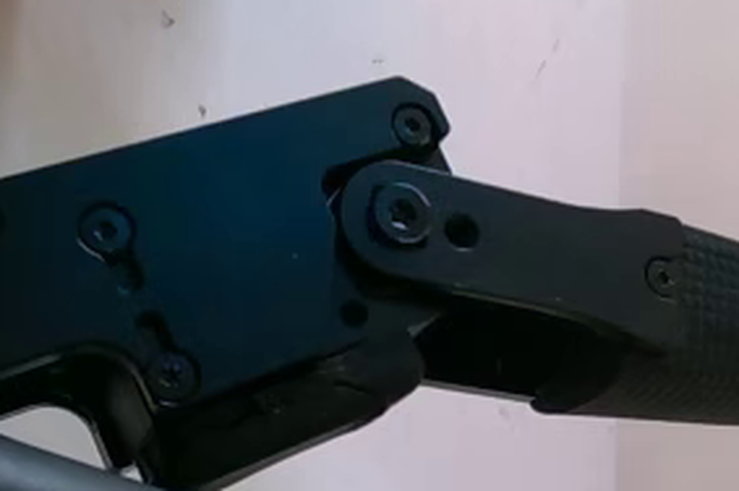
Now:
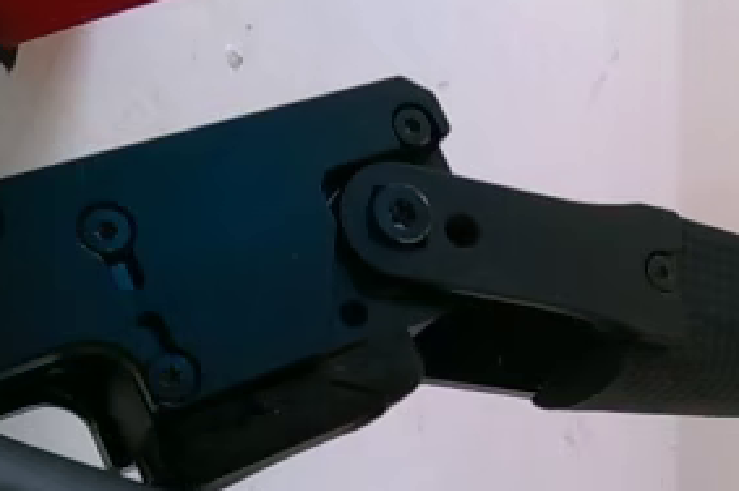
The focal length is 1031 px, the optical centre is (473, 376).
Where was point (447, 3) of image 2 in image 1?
out of view
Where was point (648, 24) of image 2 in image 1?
[591, 17]
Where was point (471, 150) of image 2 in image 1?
hidden
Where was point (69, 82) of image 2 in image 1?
out of view
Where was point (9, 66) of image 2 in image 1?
out of view
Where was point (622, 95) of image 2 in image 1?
[563, 83]
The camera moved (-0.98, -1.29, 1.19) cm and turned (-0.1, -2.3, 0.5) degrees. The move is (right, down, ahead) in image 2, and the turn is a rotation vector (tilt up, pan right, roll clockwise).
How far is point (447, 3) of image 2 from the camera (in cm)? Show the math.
In image 1: out of view, so can't triangulate
Estimated depth ≈ 37.5 cm
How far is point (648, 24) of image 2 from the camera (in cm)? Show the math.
In image 1: (591, 17)
Lens distortion: small
Corrected for the turn = (591, 17) rotated by (0.1, 2.3, -0.5) degrees = (630, 12)
Parallax in x = 630 − 648 = -18 px
Pixels from centre = 630 − 473 = 157 px
Depth = (focal length × move right − pixels from centre × move ahead) / parallax = (1031 × (-0.98) − 157 × 1.19) / (-18) = (-1010.38 − 186.83) / (-18) = -1197.21 / (-18) = 66.5 cm
